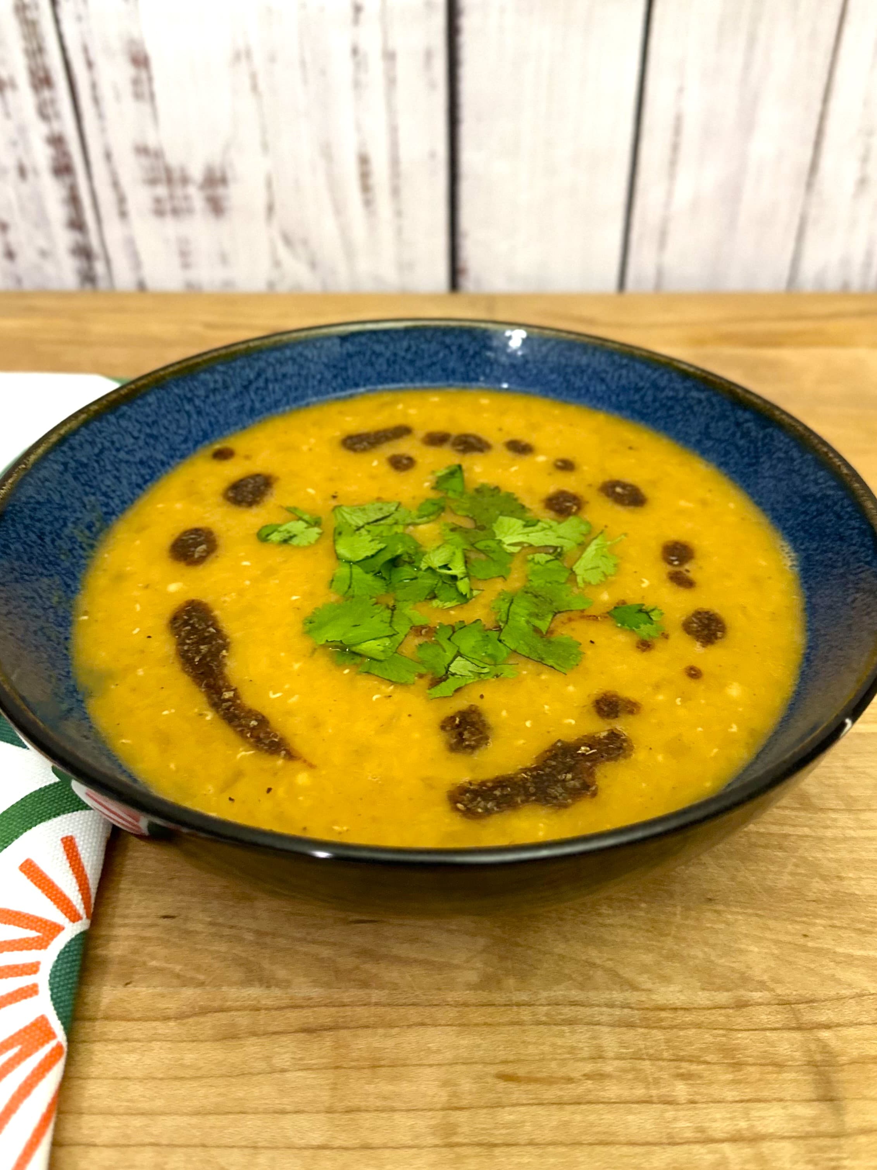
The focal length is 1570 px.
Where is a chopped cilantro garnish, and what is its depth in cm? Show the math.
Position in the image: (453, 586)
Edges: (260, 534), (656, 611)
Apparent size = sqrt((656 - 260)^2 + (611 - 534)^2) = 403 px
True size: about 8.7 cm
Distance from the camera = focal length * true size / apparent size = 1570 * 8.7 / 403 = 33.9 cm
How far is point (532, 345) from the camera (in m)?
0.41
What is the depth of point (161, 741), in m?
0.30
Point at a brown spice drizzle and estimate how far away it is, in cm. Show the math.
Position in the image: (544, 777)
Edges: (455, 810), (630, 744)
Apparent size = sqrt((630 - 455)^2 + (810 - 744)^2) = 187 px
True size: about 3.5 cm
Distance from the camera = focal length * true size / apparent size = 1570 * 3.5 / 187 = 29.4 cm
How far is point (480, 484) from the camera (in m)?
0.38
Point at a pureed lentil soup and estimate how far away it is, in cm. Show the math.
Position in the image: (442, 624)
Edges: (74, 624), (799, 618)
Apparent size = sqrt((799 - 74)^2 + (624 - 618)^2) = 725 px
True size: about 15.2 cm
Distance from the camera = focal length * true size / apparent size = 1570 * 15.2 / 725 = 32.9 cm
